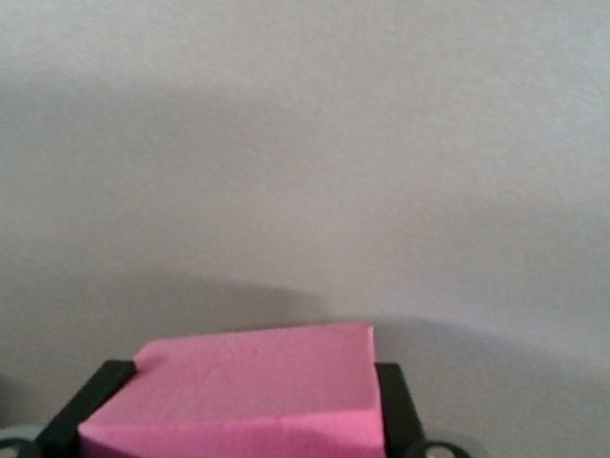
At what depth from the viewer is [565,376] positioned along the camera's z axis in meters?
0.204

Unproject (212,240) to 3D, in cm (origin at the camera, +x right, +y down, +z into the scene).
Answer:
(-2.9, 0.3, 20.6)

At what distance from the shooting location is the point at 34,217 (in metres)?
0.210

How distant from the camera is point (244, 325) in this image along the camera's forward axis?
210mm

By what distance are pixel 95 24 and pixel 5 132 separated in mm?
46

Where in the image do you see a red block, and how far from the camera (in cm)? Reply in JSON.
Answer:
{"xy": [254, 421], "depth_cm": 11.5}

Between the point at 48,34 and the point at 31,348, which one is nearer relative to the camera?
the point at 48,34

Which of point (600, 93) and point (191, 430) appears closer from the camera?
point (191, 430)

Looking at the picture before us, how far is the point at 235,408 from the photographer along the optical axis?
0.121 metres

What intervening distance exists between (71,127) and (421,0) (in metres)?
0.114

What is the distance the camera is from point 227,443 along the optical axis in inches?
4.55

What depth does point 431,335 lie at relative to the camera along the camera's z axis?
205 mm

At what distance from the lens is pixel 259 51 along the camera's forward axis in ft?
0.634

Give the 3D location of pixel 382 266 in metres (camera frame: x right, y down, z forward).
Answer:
(0.024, 0.011, 0.203)

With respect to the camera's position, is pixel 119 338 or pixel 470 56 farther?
pixel 119 338

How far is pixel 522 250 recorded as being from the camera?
198mm

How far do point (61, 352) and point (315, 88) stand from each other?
119 mm
